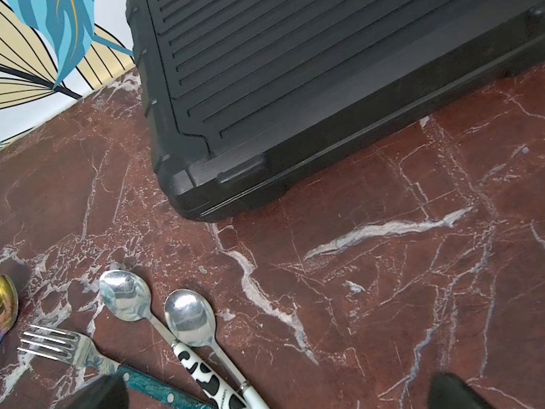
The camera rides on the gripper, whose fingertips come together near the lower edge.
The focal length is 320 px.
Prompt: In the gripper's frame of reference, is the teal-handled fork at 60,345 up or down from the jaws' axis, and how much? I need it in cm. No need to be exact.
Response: Down by 16 centimetres

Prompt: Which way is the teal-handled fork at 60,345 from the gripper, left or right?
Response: Left

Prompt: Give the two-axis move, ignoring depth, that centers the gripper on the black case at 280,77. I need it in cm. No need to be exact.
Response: Right by 0 centimetres; up by 6 centimetres

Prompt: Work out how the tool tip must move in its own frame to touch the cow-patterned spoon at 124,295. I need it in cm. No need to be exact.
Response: Left by 13 centimetres; down by 11 centimetres; forward by 16 centimetres

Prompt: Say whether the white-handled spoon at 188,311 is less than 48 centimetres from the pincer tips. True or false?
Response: True

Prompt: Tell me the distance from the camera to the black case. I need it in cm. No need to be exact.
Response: 24 centimetres

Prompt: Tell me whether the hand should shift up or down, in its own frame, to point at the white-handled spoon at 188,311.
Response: Down

